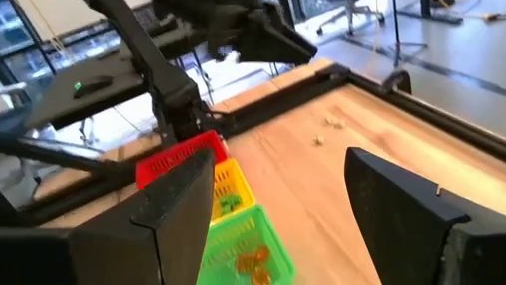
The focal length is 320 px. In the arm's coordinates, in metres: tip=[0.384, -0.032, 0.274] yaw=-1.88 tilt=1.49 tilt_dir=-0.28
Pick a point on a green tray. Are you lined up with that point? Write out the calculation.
Green tray: at (238, 235)
Where the gripper would land, going straight down: below the picture
Error right in the picture ≈ -0.107 m
Error up in the picture ≈ 0.207 m
Picture right, in the arm's axes = (cos(yaw), sin(yaw)) = (cos(-1.88), sin(-1.88)) = (-0.304, -0.953)
Picture up, in the arm's axes = (-sin(yaw), cos(yaw)) = (0.953, -0.304)
Move = error right × picture right + error up × picture up = -0.107 × (-0.304, -0.953) + 0.207 × (0.953, -0.304) = (0.230, 0.039) m
New position = tip + move = (0.384, -0.032) + (0.230, 0.039) = (0.614, 0.007) m
Length of the move = √(0.230² + 0.039²) = 0.233 m
Lined up (within 0.02 m)? 0.233 ≥ 0.02, so no
